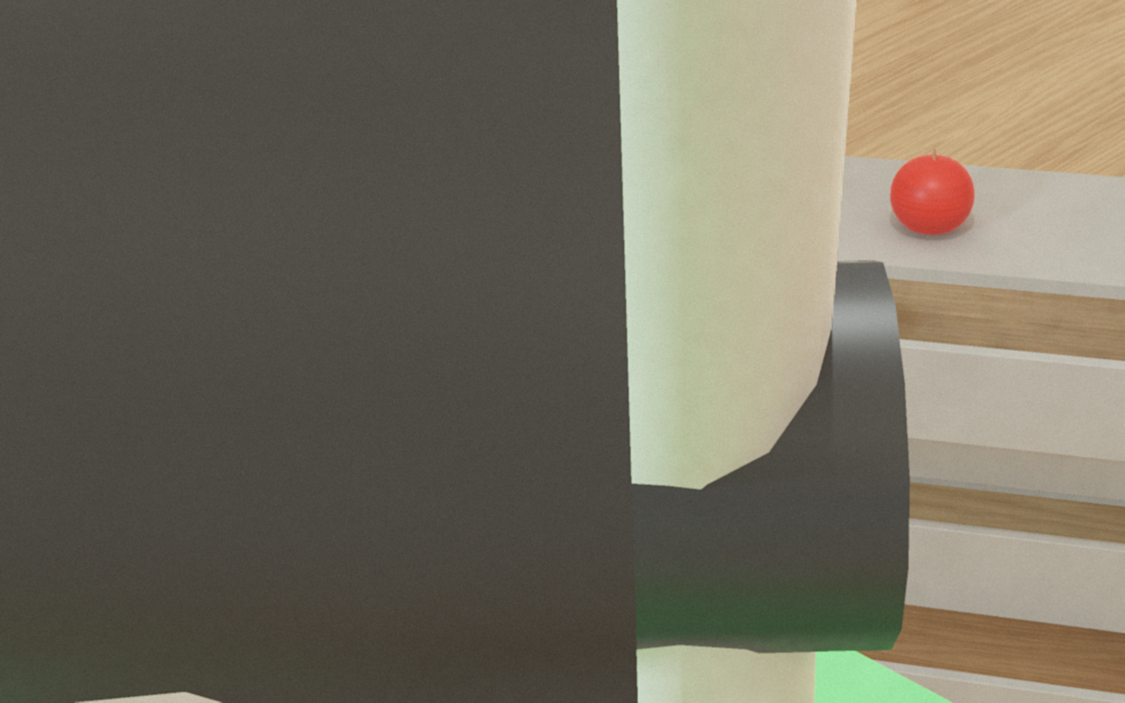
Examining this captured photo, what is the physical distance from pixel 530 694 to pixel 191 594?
2.6cm

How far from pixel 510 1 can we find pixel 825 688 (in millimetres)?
516

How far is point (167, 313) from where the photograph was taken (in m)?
0.14

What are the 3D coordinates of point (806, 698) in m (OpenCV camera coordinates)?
(0.053, 0.075, 0.430)

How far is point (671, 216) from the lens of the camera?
1.064ft

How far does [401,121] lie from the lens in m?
0.14

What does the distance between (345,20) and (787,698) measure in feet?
0.97

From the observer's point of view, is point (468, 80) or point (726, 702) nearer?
point (468, 80)

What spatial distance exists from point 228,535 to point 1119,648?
1.84 m

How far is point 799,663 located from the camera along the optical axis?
1.375ft

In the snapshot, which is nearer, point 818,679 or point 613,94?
point 613,94

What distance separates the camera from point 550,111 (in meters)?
0.14

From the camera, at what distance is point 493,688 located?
14.9 cm

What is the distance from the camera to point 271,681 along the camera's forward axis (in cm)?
14.9

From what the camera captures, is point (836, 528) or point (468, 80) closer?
point (468, 80)

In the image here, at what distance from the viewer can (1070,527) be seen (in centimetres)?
187.0

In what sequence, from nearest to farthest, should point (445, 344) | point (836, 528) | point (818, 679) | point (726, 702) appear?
point (445, 344) → point (836, 528) → point (726, 702) → point (818, 679)

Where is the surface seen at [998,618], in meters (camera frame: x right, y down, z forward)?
(0.421, 0.257, 1.921)

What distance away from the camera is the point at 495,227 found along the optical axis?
0.461 ft

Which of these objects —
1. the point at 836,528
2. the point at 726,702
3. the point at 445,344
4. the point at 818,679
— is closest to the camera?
the point at 445,344

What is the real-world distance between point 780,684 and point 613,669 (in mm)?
274

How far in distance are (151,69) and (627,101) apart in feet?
0.55

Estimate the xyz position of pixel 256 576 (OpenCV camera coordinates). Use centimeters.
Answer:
(-2.2, 1.6, 14.3)
